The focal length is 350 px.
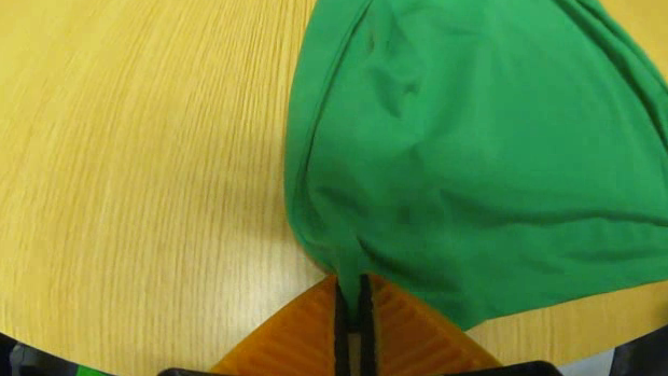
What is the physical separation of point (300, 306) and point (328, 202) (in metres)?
0.061

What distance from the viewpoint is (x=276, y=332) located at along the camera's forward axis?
107 millimetres

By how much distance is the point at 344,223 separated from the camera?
163mm

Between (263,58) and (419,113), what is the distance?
4.14 inches

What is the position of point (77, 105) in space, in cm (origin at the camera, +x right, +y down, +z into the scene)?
(-17.6, -5.6, 18.2)

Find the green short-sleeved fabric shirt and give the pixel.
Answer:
[485, 106]

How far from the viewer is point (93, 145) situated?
17.5 cm

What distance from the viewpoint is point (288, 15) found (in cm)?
21.4

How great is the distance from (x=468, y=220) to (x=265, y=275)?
0.343ft

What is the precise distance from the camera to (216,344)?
0.479 ft

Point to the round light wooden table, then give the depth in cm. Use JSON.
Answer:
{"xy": [85, 96], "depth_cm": 18.5}

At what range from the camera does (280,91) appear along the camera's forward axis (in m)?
0.192

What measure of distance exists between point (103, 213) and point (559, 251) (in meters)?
0.257

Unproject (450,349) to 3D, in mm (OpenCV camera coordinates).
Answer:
(36, 58, 93)

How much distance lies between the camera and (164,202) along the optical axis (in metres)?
0.170

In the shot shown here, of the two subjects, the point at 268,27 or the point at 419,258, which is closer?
the point at 419,258

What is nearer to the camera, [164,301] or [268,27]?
[164,301]

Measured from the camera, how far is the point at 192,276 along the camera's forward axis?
0.513ft
